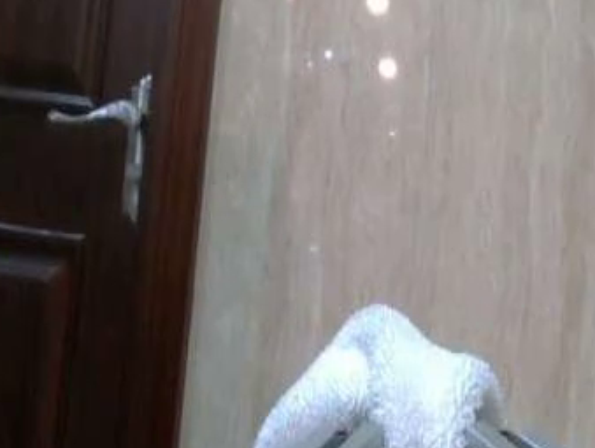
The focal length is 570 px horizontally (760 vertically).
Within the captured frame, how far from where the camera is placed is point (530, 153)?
615mm

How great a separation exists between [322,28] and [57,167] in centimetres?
39.9

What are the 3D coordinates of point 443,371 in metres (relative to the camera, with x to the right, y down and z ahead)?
(0.048, 0.036, 0.179)

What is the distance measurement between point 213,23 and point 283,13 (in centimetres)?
8.0

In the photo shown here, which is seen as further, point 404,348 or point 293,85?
point 293,85

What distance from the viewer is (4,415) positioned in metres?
0.820

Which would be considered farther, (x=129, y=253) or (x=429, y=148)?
(x=129, y=253)

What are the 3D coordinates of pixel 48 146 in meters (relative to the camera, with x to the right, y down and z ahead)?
(-0.330, -0.078, 0.828)

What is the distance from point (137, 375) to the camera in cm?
66.3

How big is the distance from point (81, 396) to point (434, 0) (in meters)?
0.592

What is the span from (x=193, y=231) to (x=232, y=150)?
0.270ft

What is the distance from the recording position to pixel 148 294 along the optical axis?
2.187 ft

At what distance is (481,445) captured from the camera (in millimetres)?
156

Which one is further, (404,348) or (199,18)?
(199,18)

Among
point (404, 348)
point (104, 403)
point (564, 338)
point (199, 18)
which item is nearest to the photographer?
point (404, 348)

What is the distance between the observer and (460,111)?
24.91 inches

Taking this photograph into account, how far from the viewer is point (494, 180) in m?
0.622

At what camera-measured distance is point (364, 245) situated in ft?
2.113

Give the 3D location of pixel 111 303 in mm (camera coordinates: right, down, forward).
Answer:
(-240, 79, 798)

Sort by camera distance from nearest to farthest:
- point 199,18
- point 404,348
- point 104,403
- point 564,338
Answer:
point 404,348 < point 564,338 < point 199,18 < point 104,403

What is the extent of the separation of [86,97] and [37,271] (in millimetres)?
187

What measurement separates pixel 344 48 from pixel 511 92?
0.644ft

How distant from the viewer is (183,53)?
677 millimetres
